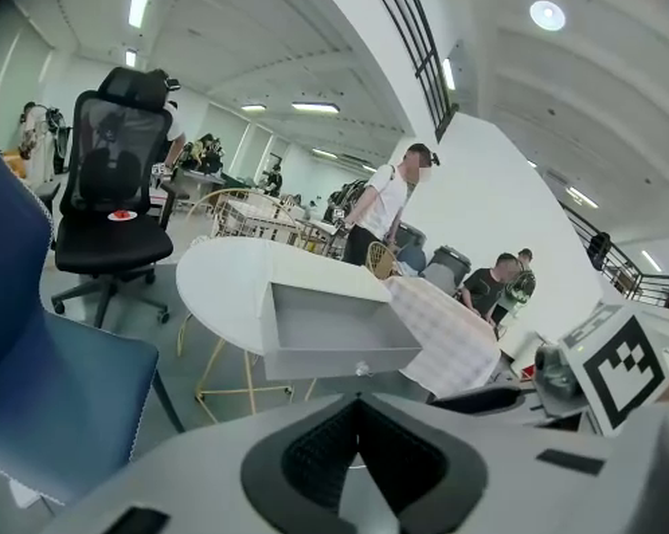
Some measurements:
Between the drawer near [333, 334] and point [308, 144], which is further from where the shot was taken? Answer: point [308, 144]
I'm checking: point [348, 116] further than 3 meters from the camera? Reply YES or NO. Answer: YES
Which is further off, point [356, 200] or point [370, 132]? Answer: point [370, 132]
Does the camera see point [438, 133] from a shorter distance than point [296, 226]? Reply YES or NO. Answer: NO
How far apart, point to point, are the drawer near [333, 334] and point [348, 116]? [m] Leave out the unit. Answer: 4.68
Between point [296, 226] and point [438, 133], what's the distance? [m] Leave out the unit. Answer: 3.38
